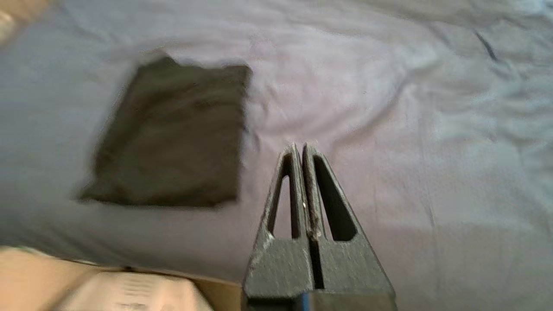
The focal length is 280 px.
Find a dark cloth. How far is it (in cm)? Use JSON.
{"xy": [167, 161], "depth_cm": 40.8}
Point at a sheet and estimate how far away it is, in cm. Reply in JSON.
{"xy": [402, 82], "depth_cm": 55.9}
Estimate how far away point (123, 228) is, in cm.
40.3
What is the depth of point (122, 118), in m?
0.449
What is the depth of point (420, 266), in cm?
35.9
